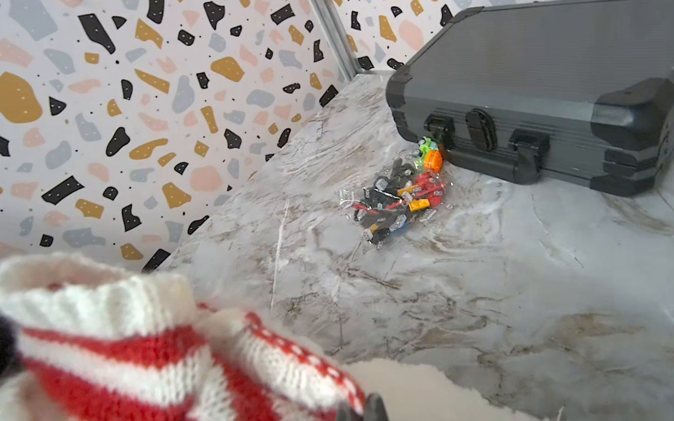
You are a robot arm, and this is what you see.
(1) How far away from the viewer does the spot at x=231, y=402 sit?
Solution: 102 mm.
(2) Determine whether the spot at x=540, y=76 is positioned farther from the camera than the spot at x=132, y=47.
Solution: No.
(3) Say which is nearer to the lens: the spot at x=171, y=227 or the spot at x=63, y=183.
Solution: The spot at x=63, y=183.
(4) Would you say the spot at x=142, y=412 lies more than 60 mm from where the camera is?
Solution: Yes.
(5) Checking: how far is the spot at x=222, y=205 from the spot at x=132, y=47?
Solution: 288 mm.
(6) Determine the distance from the spot at x=231, y=402 to the spot at x=142, y=412.
Solution: 22 mm.
(7) From where this photo was taken, how far away is the spot at x=222, y=205?
Solution: 715 mm.
